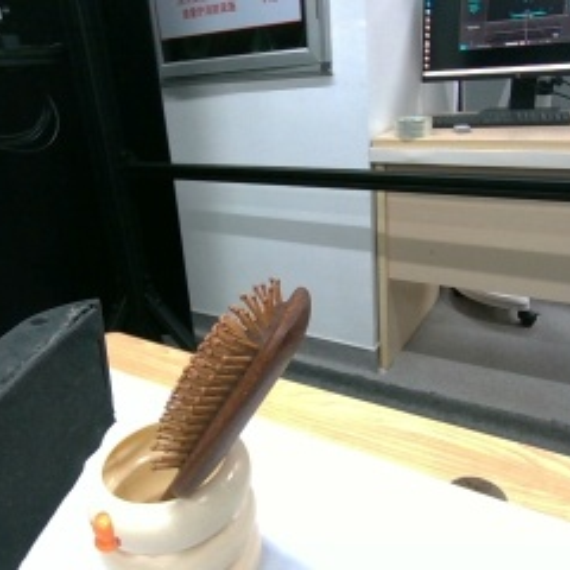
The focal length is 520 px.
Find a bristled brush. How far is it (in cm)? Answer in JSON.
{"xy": [248, 347], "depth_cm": 24.6}
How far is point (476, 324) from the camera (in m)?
1.897
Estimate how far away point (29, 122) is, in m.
1.422
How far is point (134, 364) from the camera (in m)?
0.652
